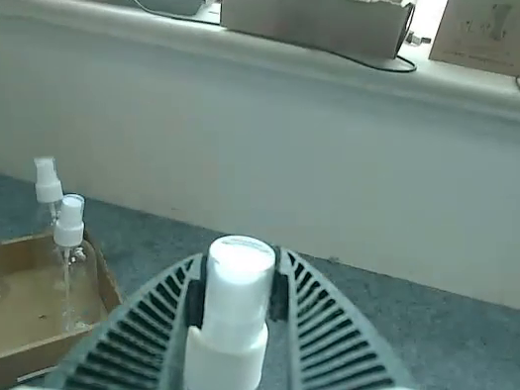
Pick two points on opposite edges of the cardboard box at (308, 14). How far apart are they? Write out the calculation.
True size: about 17.7 cm
Opposite edges: (222, 5), (408, 26)
Size in pixels = sqrt((408 - 222)^2 + (26 - 5)^2) = 187 px
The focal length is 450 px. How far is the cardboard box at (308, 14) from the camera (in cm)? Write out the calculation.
Depth = focal length * true size / size in pixels = 450 * 17.7 / 187 = 42.6 cm
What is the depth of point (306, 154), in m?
0.518
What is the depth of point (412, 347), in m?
0.462
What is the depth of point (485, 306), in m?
0.535
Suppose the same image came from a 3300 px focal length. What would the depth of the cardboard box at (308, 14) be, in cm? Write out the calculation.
Depth = focal length * true size / size in pixels = 3300 * 17.7 / 187 = 312.4 cm
